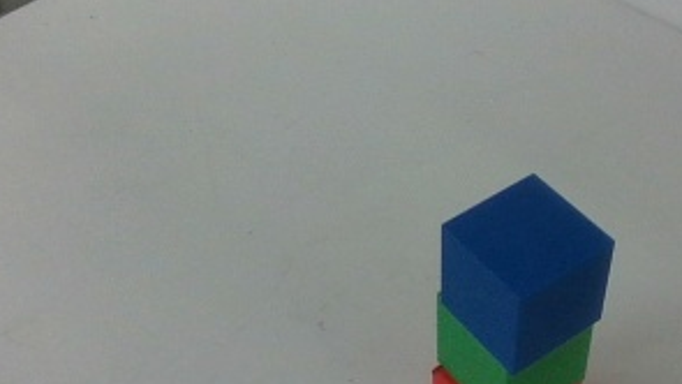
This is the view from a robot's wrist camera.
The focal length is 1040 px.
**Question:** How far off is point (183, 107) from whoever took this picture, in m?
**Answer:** 0.701 m, roughly.

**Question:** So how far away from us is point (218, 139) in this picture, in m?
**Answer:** It's 0.677 m away.

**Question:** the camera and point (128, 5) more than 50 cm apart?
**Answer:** yes

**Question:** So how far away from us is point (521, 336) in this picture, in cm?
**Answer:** It's about 41.5 cm away.

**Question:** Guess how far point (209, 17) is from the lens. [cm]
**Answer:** Somewhere near 77.6 cm.

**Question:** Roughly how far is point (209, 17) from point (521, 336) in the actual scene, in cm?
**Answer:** Roughly 44.0 cm.

